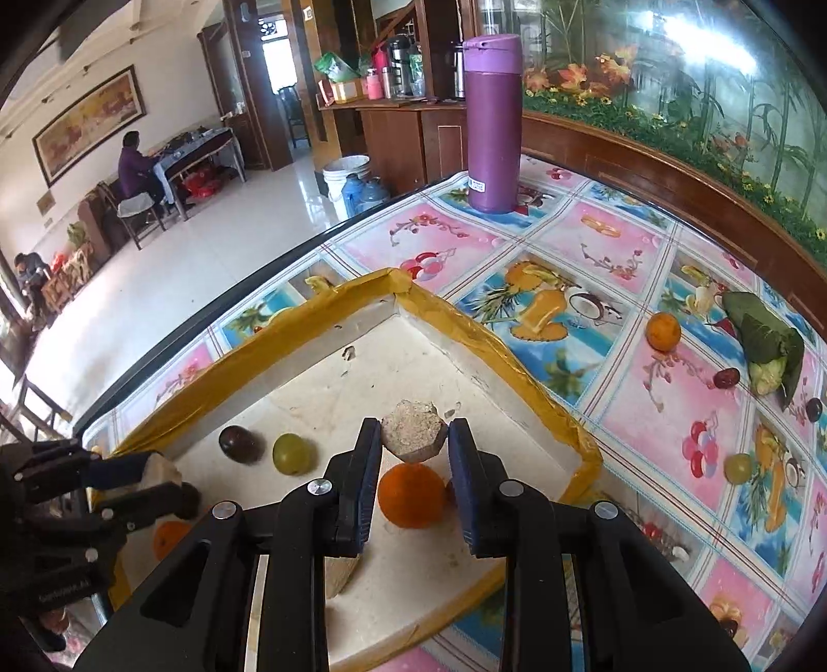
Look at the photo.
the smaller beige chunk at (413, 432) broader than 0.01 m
yes
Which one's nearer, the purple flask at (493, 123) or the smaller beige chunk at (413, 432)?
the smaller beige chunk
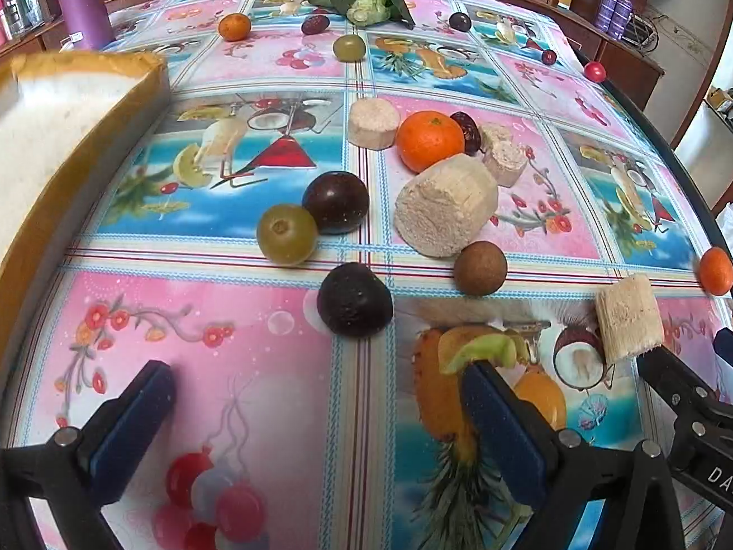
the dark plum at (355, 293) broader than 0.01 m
yes
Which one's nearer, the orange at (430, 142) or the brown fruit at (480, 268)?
the brown fruit
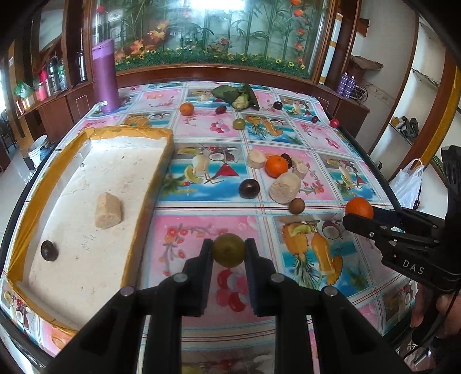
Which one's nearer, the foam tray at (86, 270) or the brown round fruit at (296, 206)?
the foam tray
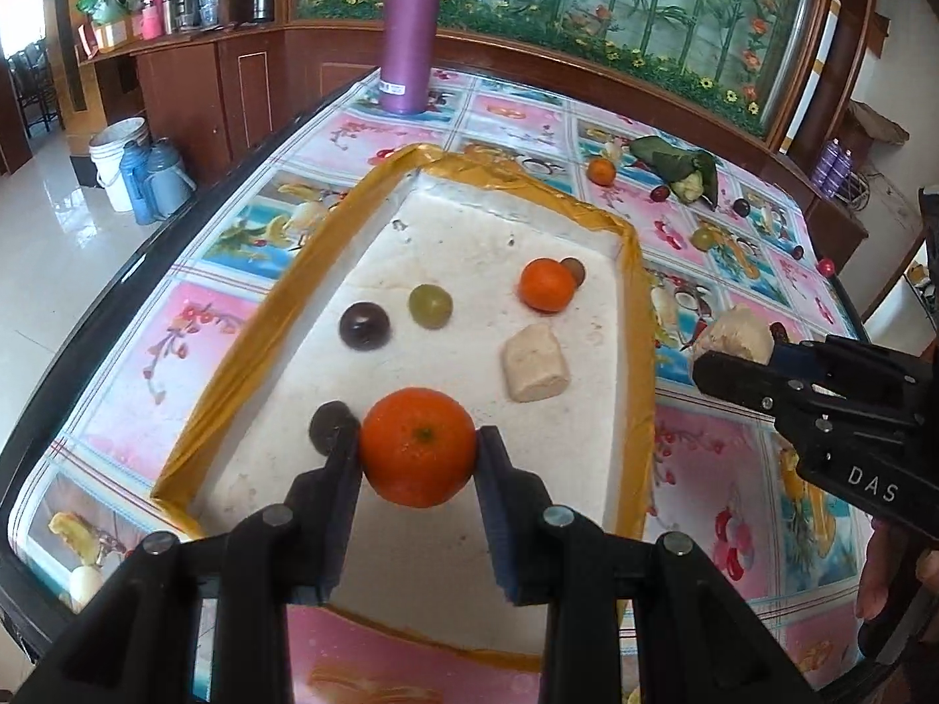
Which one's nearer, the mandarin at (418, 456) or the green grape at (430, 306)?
the mandarin
